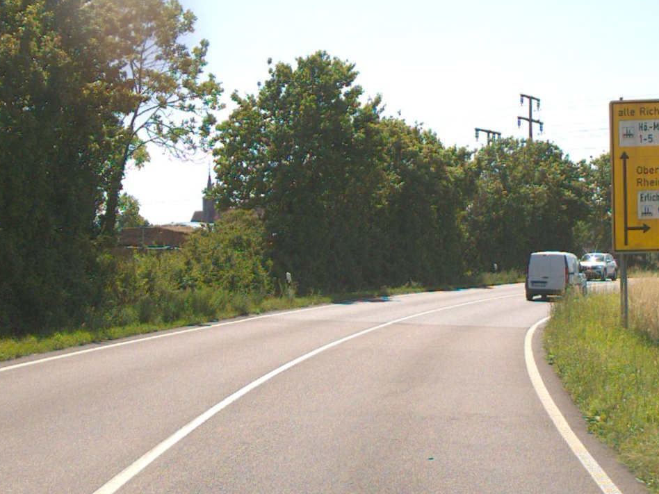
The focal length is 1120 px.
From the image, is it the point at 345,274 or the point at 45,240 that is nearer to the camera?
the point at 45,240

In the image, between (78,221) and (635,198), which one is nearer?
(635,198)

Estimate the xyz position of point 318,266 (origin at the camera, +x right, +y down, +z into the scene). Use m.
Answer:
(-0.40, 0.71, 42.79)

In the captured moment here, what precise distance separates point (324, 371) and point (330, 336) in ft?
23.3

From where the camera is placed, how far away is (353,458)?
8.76 meters

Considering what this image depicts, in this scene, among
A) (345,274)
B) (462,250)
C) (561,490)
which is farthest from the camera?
(462,250)

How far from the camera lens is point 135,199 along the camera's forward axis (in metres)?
31.1

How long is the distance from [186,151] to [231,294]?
146 inches

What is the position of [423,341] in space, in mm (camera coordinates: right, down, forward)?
(1822, 1748, 21665)

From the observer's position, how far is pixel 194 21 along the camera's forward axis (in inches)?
1128

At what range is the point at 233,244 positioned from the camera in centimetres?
3619

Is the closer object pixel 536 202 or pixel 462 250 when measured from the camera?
pixel 462 250

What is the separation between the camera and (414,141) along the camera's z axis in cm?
5255

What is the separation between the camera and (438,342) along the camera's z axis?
21770 millimetres

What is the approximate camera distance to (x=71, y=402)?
11.7 metres

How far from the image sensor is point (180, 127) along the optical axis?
99.9ft

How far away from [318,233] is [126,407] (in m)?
32.2

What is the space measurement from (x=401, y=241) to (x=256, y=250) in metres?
15.4

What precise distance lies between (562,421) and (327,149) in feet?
108

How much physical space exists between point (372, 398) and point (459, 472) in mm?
4389

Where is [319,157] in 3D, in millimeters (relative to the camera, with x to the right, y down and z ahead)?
(-365, -3122, 41171)

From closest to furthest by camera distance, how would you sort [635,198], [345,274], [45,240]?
[635,198] → [45,240] → [345,274]

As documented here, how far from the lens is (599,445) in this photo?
9653 millimetres
